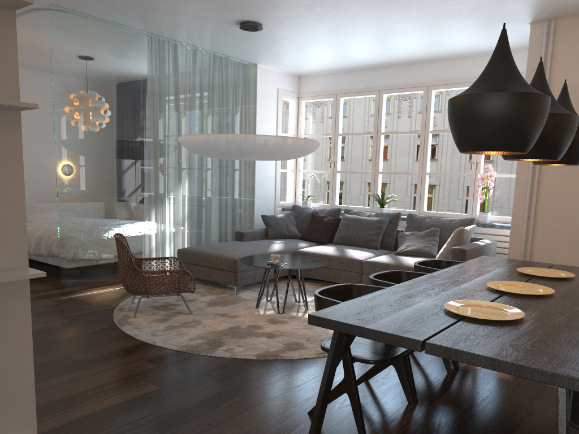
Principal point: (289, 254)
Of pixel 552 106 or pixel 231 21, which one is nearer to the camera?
pixel 552 106

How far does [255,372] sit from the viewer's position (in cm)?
330

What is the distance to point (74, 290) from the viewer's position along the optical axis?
16.8ft

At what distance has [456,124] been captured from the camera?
213cm

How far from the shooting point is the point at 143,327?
4.14 meters

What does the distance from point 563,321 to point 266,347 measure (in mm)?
2101

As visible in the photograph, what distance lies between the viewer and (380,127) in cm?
683

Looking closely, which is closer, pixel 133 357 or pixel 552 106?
pixel 552 106

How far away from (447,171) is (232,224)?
189ft

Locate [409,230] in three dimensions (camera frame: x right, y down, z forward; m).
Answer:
(1.44, -0.29, 6.00)

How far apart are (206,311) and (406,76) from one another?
4115mm

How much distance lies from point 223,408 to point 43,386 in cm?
112

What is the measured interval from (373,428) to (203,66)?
196 inches

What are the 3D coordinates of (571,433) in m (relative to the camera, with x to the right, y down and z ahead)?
(1.47, 0.94, 2.61)

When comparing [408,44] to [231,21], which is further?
[408,44]

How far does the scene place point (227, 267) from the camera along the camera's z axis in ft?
17.6

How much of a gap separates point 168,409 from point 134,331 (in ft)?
4.67

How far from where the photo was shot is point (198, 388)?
3021mm

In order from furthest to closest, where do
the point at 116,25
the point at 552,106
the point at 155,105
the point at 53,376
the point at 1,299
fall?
the point at 155,105 → the point at 116,25 → the point at 53,376 → the point at 552,106 → the point at 1,299

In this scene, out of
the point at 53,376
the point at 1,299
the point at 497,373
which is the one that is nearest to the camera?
the point at 1,299

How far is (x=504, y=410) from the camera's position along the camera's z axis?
2852 millimetres

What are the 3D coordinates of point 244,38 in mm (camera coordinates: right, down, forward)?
(-500, -2409, 5562)

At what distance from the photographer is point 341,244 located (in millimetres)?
6379
